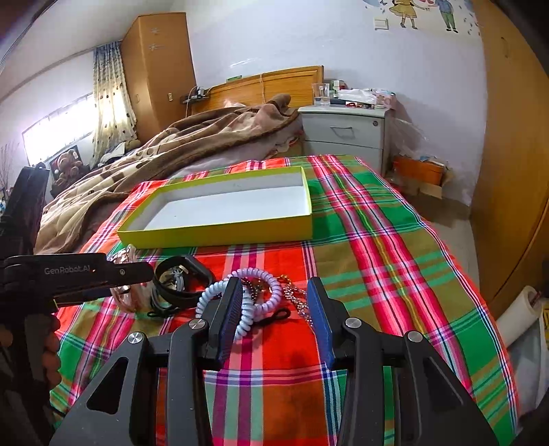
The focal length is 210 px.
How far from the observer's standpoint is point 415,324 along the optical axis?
13.3cm

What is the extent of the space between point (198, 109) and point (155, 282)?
7.156ft

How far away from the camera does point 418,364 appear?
48 millimetres

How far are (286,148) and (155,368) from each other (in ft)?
3.285

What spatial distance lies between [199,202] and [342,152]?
755mm

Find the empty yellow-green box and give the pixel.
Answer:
(220, 233)

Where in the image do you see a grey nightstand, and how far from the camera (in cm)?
(346, 133), 81.8 cm

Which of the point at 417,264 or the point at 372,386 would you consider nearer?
the point at 372,386

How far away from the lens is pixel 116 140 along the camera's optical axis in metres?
1.890

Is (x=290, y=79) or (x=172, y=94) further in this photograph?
(x=172, y=94)

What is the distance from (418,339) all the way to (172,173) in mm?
717

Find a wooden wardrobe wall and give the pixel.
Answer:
[514, 171]

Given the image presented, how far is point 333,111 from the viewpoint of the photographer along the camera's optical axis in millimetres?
785

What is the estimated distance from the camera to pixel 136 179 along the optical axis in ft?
1.870

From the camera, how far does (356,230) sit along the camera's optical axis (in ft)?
0.784

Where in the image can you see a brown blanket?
[192,144]

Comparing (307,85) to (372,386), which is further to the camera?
(307,85)

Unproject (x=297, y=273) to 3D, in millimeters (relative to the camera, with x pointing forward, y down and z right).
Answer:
(203, 42, 24)

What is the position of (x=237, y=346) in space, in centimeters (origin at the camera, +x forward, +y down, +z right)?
(14.8, 9.2, -2.8)

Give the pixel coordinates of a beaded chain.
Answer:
(295, 295)

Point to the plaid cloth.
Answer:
(377,261)

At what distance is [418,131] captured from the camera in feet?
2.856

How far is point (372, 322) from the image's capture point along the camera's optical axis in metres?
0.147
